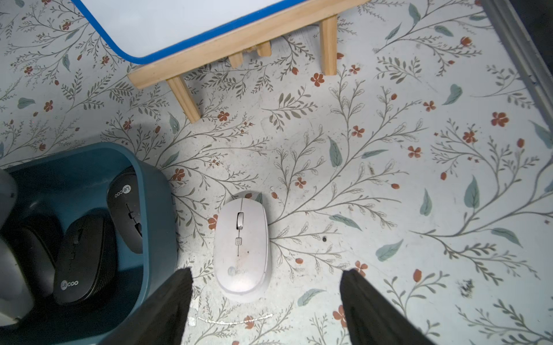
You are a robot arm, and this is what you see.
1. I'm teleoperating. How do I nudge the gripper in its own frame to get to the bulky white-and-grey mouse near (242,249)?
left: 2.6 centimeters, down: 6.6 centimeters, forward: 7.7 centimeters
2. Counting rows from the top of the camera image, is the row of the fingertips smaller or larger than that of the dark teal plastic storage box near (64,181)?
larger
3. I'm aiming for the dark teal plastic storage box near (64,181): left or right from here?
left
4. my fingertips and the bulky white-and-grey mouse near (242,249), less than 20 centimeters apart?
yep
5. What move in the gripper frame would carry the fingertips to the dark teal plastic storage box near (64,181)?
left: 25.0 centimeters, down: 3.0 centimeters, forward: 14.0 centimeters
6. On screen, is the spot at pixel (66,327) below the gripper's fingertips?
yep
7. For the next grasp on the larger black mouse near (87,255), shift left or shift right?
left
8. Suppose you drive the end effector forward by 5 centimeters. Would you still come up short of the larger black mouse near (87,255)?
yep
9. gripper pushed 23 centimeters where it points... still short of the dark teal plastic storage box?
nope
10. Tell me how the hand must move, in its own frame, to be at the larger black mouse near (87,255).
left: 20.1 centimeters, down: 8.9 centimeters, forward: 8.7 centimeters
